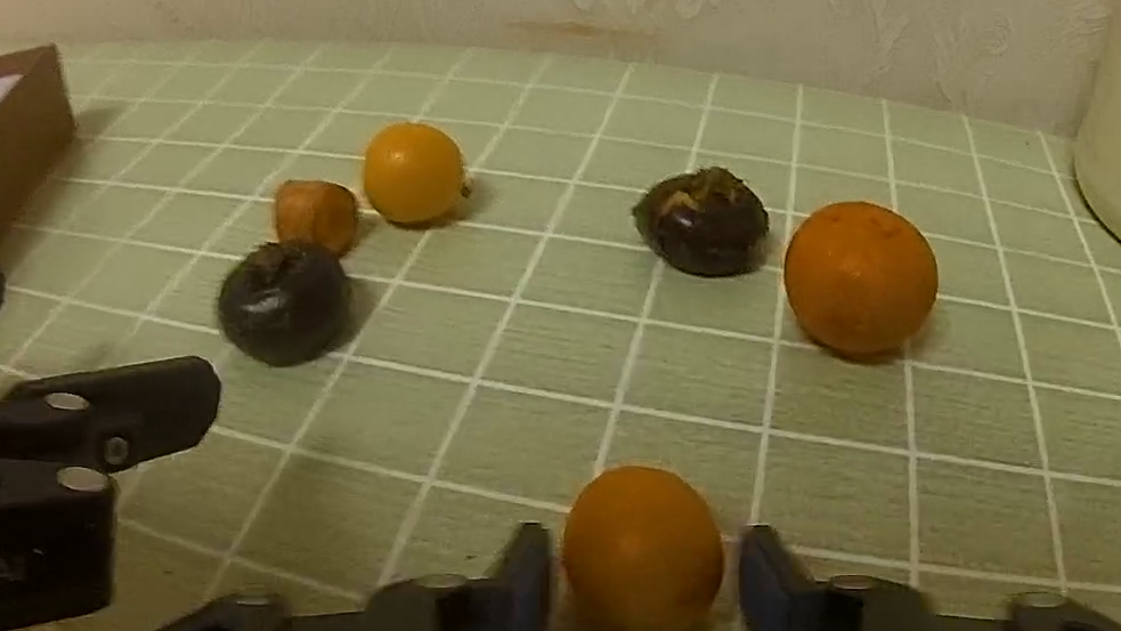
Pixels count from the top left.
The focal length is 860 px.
Numbering them 1 and 2 from the right in this photo, which gets number 1, the mandarin near (859, 265) or the dark round fruit near (282, 306)?
(A) the mandarin
(B) the dark round fruit
=> A
Would nudging the dark round fruit near (282, 306) leftward in the camera's view give it more room from the mandarin near (859, 265)?
(A) yes
(B) no
=> A
